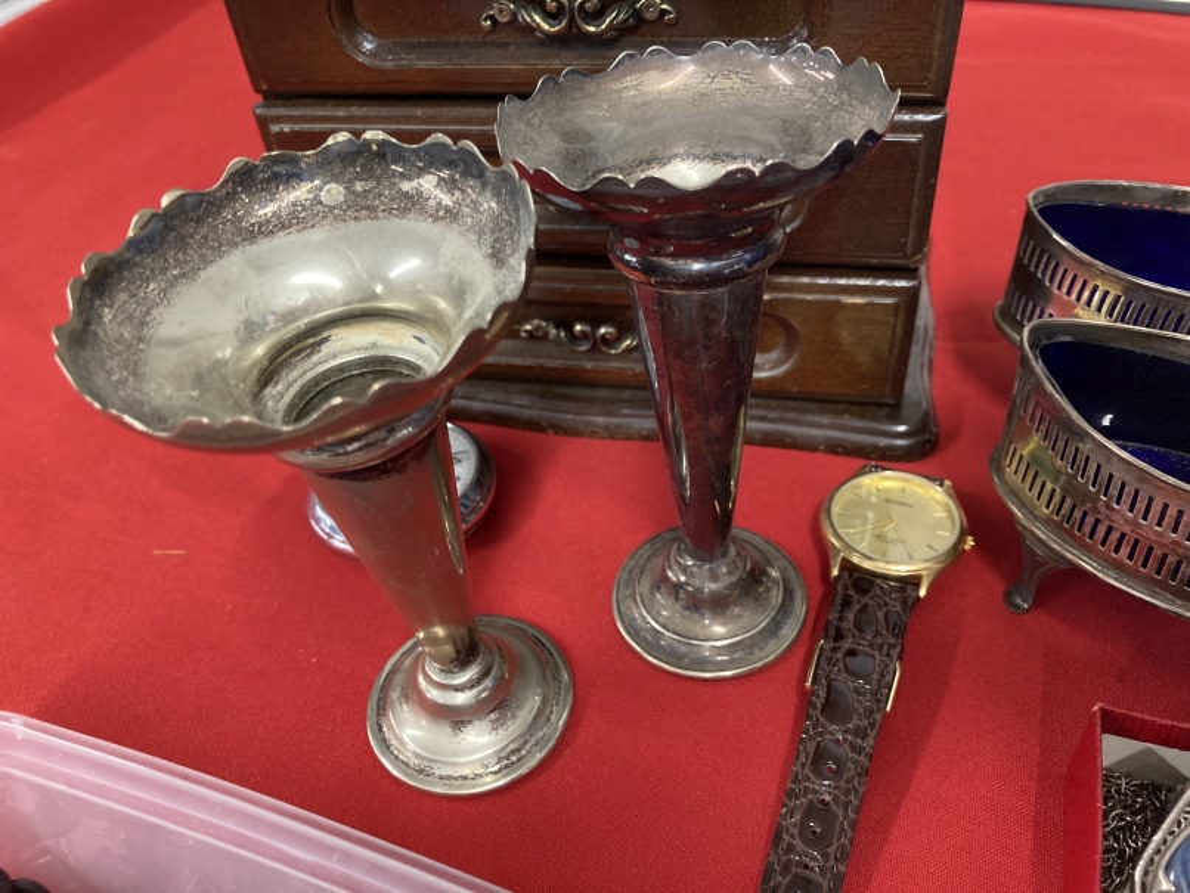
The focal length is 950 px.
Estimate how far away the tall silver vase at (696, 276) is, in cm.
19.0
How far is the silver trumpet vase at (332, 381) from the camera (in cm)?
18.0
